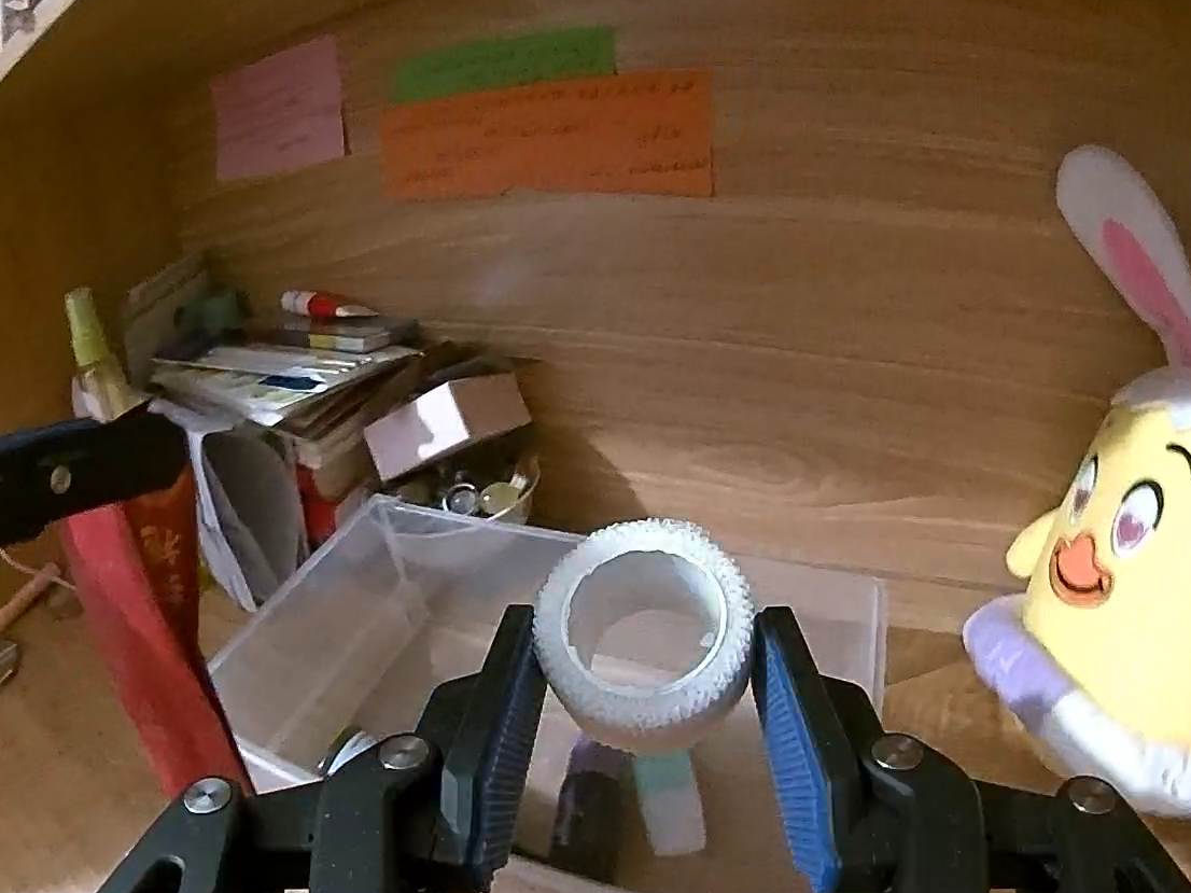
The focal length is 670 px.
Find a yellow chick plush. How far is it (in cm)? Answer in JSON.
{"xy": [1153, 654], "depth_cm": 17.9}
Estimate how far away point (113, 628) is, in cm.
12.7
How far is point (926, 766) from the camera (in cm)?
7.2
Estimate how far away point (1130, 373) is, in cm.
27.2
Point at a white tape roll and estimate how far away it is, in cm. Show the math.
Pixel: (633, 567)
Endpoints: (572, 551), (722, 716)
Size in pixels = sqrt((722 - 572)^2 + (716 - 551)^2) = 223 px
Actual size ≈ 4.0 cm
Distance = focal length * actual size / size in pixels = 670 * 4.0 / 223 = 12.0 cm
